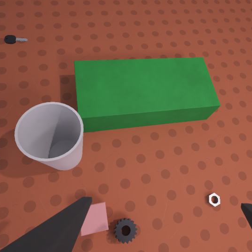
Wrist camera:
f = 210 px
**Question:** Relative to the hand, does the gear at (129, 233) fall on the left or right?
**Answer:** From the hand's current position, the gear at (129, 233) is to the left.

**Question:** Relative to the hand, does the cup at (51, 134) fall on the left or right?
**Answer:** From the hand's current position, the cup at (51, 134) is to the left.

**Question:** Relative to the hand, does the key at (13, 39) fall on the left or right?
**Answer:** From the hand's current position, the key at (13, 39) is to the left.

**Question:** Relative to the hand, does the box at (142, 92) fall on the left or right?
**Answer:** From the hand's current position, the box at (142, 92) is to the left.

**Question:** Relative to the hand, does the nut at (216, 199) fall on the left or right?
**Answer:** From the hand's current position, the nut at (216, 199) is to the right.

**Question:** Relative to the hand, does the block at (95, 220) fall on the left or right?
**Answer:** From the hand's current position, the block at (95, 220) is to the left.

